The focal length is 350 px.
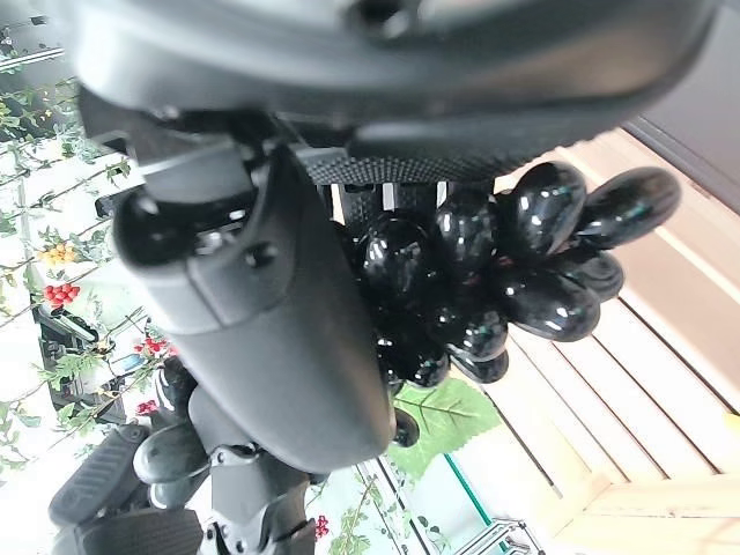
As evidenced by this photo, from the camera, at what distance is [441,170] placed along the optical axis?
0.072m

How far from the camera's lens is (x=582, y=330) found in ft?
0.292

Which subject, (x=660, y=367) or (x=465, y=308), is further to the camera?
(x=660, y=367)

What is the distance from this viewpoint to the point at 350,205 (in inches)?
4.37

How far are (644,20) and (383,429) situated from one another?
87 mm

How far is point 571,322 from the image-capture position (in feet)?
0.286

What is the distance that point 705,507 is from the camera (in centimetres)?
33.9

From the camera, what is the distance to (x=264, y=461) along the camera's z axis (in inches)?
5.78

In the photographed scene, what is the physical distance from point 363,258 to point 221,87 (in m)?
0.060

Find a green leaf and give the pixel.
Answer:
[445, 417]

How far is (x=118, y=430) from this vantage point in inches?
6.17

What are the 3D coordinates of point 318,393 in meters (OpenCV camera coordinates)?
(-0.010, 0.020, 0.066)

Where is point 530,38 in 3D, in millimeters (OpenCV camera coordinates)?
(19, -29, 42)

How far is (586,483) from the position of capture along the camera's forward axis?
1.681 feet

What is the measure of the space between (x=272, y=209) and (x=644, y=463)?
2.119ft

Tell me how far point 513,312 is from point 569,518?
1.847ft

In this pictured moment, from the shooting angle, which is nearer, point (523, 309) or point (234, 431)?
point (523, 309)

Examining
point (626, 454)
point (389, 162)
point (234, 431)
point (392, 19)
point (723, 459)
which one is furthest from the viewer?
point (626, 454)
